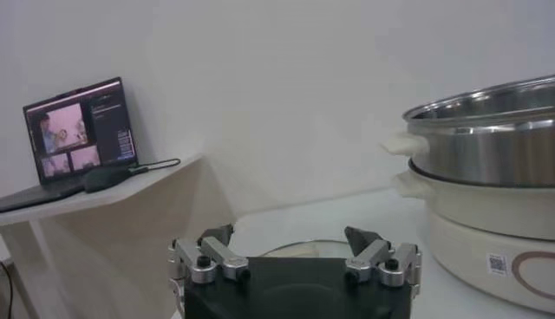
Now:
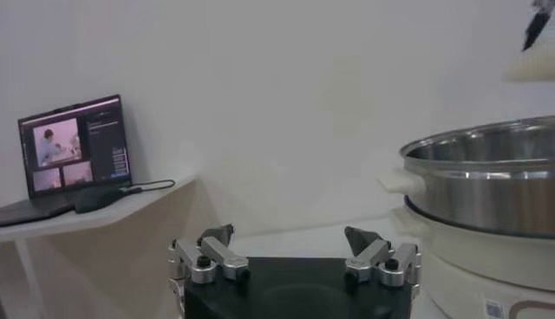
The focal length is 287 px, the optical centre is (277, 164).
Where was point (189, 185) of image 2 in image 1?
[195, 163]
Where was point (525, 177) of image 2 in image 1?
[530, 127]
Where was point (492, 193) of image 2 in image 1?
[497, 147]
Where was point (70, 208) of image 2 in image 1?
[80, 189]
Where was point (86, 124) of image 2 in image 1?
[90, 108]
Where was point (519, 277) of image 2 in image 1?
[522, 229]
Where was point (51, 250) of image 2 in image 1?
[66, 234]
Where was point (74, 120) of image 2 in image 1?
[77, 105]
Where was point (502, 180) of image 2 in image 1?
[506, 133]
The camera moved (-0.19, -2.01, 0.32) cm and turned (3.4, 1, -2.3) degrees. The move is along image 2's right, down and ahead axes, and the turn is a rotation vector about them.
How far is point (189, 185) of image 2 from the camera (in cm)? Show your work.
Same point in image 1: (195, 163)
Lens distortion: small
Without the rotation = (195, 163) rotated by (-3.4, -1, 2.3) degrees = (189, 177)
Shift in y = 177 − 185 = -8 px, too small to triangulate
Estimated depth ≈ 81.6 cm
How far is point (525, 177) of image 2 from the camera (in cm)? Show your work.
Same point in image 1: (530, 127)
Lens distortion: small
Without the rotation = (530, 127) rotated by (-3.4, -1, 2.3) degrees = (521, 154)
Shift in y = 154 − 177 = -23 px
Pixels from centre = 154 − 164 = -10 px
Depth = (focal length × move down − pixels from centre × move ahead) ÷ shift = (287 × (-2.01) − (-10) × 0.32) ÷ (-23) = (-576.87 − (-3.2)) ÷ (-23) = -573.67 ÷ (-23) = 24.9 cm
